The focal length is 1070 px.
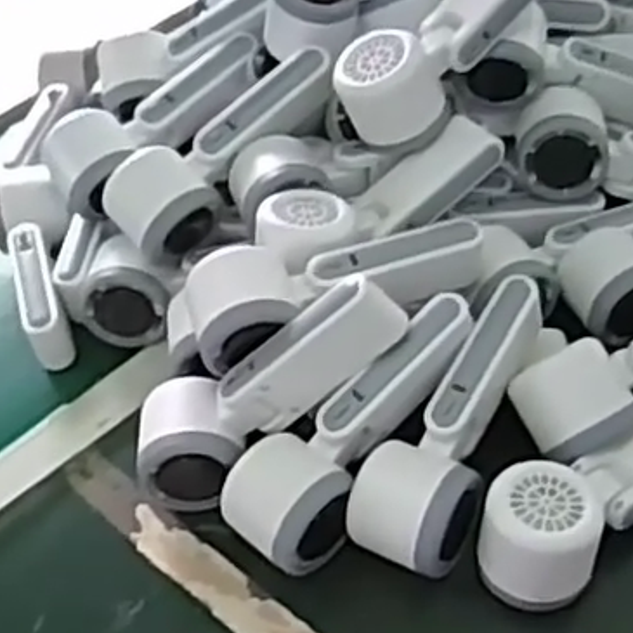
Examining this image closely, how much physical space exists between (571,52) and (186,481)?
0.360 metres

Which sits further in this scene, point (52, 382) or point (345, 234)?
point (52, 382)

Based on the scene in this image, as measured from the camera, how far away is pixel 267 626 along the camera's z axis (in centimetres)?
54.4

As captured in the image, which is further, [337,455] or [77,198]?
[77,198]

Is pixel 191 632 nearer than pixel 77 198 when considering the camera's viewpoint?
Yes

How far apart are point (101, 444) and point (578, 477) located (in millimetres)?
279

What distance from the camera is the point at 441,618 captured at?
543mm

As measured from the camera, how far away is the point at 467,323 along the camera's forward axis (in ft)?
1.859

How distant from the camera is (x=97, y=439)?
637 mm

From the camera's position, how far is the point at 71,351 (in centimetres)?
69.9

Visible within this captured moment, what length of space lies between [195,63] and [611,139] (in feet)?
0.948

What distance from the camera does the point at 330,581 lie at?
560 millimetres

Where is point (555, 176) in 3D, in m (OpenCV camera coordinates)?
(0.152, -0.089, 0.670)

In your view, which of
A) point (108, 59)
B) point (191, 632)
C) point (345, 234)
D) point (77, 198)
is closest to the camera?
point (191, 632)

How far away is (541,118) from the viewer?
667 millimetres

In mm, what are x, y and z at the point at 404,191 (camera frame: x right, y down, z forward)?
(53, -75, 641)

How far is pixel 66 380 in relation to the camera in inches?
27.94

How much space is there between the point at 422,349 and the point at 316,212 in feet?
0.361

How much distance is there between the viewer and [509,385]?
22.92 inches

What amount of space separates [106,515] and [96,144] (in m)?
0.249

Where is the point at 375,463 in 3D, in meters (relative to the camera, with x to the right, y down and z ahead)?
(0.030, 0.075, 0.538)

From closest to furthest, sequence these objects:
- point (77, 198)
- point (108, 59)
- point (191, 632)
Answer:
point (191, 632) → point (77, 198) → point (108, 59)

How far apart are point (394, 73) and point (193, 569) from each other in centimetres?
30.4
